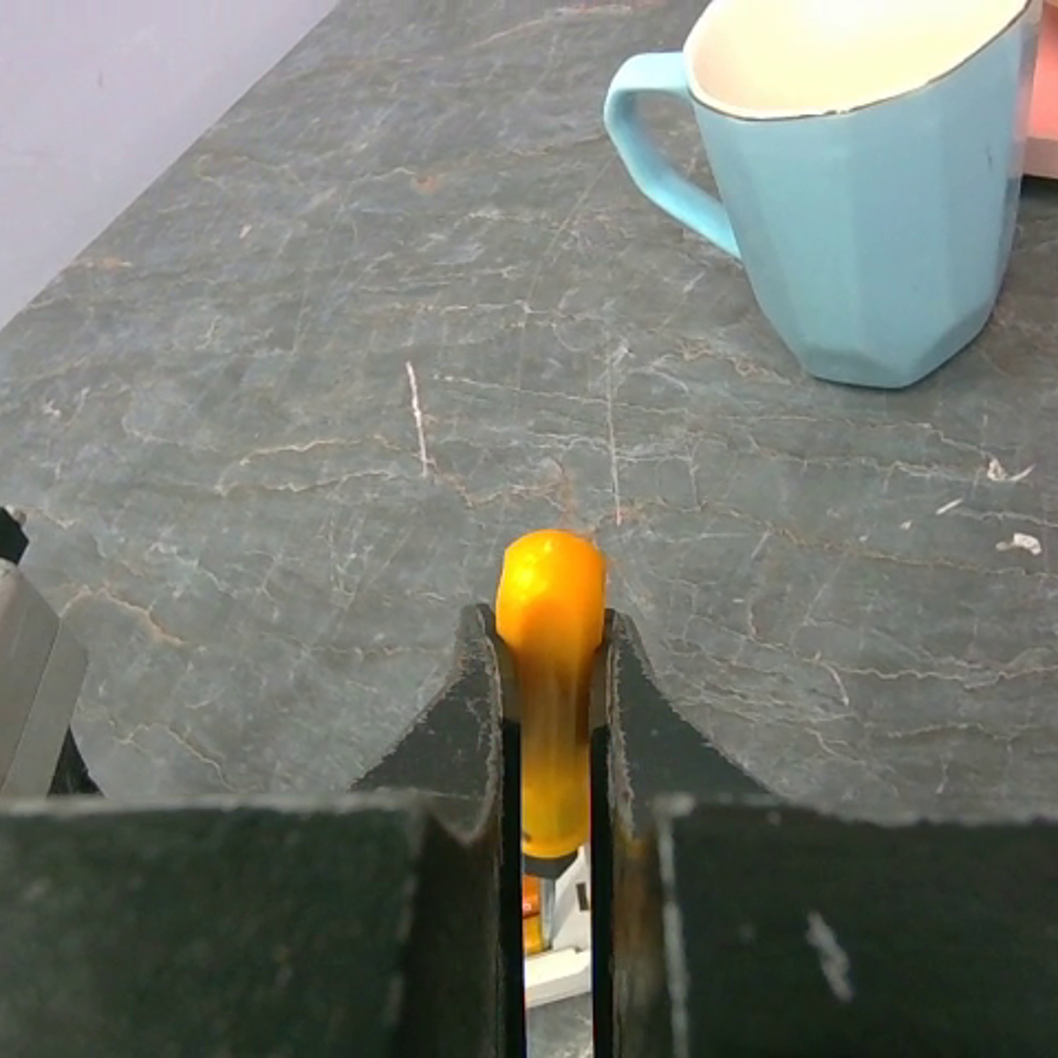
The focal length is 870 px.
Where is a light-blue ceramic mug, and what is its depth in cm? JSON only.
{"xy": [862, 122], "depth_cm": 18.8}
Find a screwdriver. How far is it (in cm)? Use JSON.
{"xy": [554, 571], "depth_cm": 12.0}
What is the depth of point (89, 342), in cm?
50.1
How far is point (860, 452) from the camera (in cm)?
27.0
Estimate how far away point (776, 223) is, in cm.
22.2
